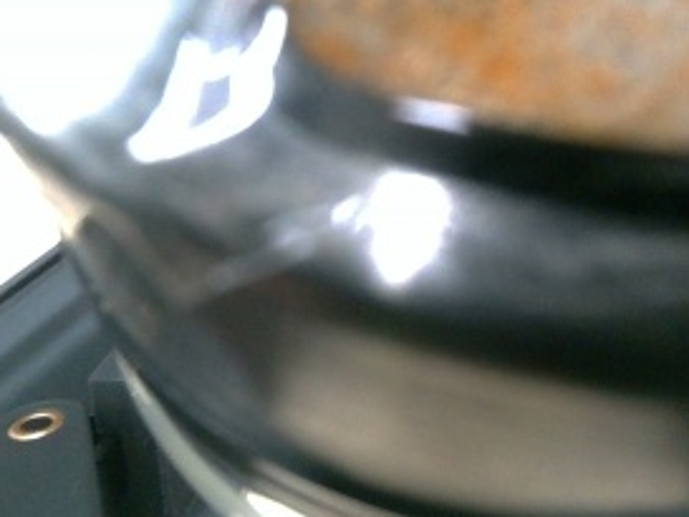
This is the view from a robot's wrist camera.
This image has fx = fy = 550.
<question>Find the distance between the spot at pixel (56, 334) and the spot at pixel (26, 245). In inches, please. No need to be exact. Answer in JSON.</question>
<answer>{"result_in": 3}</answer>
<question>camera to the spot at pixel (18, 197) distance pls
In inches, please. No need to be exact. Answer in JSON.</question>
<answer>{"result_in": 15}</answer>
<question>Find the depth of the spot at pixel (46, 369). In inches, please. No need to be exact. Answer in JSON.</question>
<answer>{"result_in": 12}</answer>
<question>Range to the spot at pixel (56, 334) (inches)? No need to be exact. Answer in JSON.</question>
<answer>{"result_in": 12}</answer>
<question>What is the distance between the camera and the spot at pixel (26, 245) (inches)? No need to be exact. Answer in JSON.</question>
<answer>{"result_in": 14}</answer>
